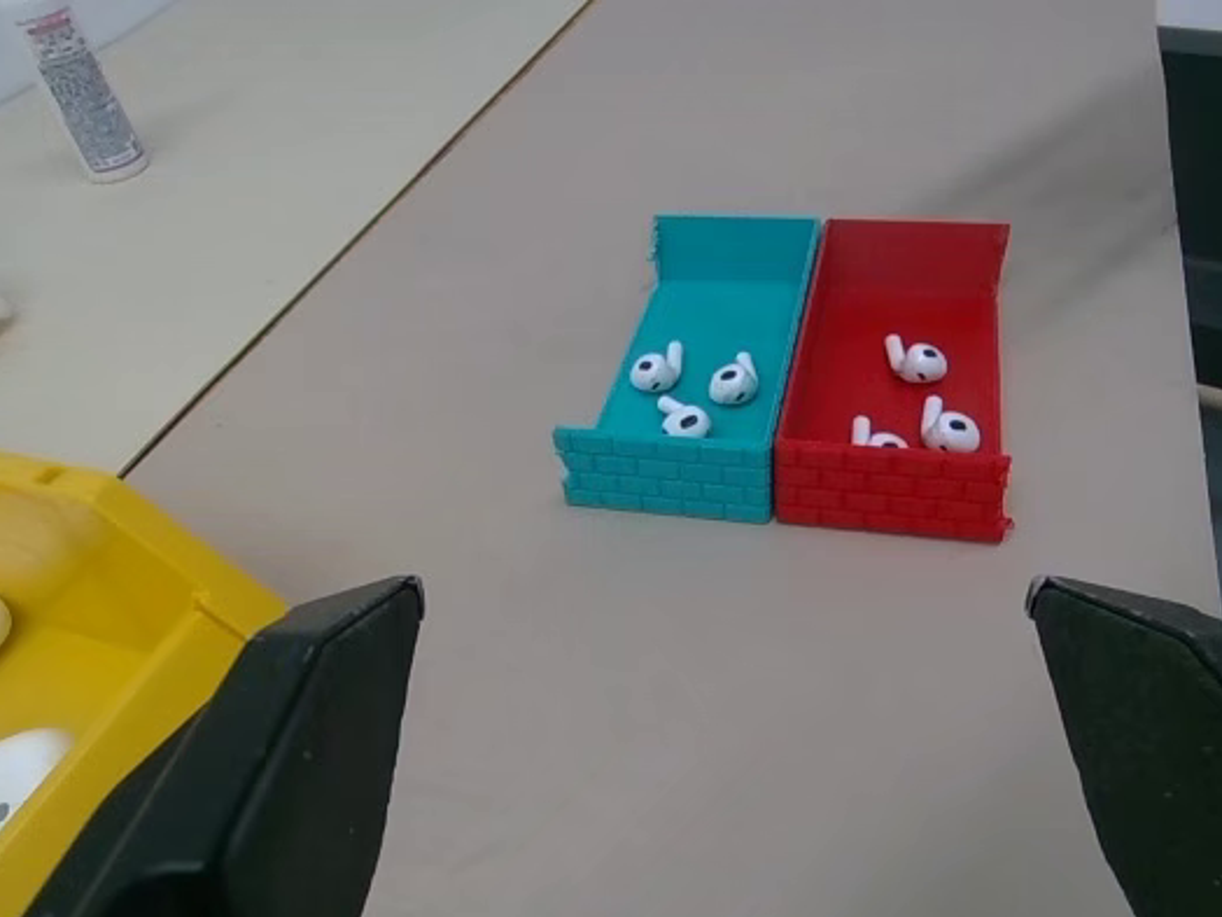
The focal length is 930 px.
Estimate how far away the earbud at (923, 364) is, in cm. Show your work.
Real span ≈ 2.2 cm
Edge pixels: (888, 354), (946, 371)
Span in pixels = √((946 - 888)² + (371 - 354)²) = 60 px
Depth = focal length × real span / span in pixels = 930 × 2.2 / 60 = 34.1 cm
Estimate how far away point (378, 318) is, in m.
0.42
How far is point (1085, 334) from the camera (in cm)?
35.8
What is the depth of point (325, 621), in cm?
8.0
